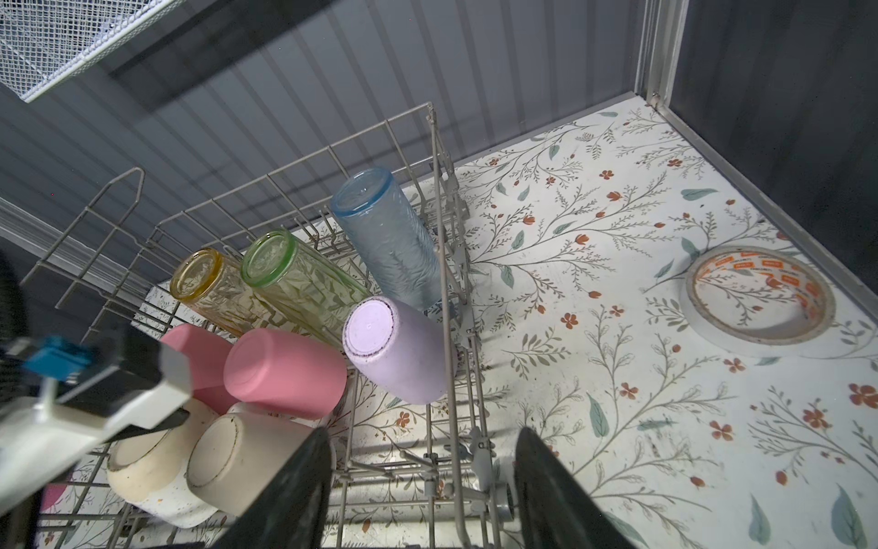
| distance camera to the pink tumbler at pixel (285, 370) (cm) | 28 |
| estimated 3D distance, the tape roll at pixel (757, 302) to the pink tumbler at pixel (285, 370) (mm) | 430 |
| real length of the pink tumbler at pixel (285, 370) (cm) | 12 |
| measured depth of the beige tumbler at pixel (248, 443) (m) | 0.24 |
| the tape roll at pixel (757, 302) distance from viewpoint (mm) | 275 |
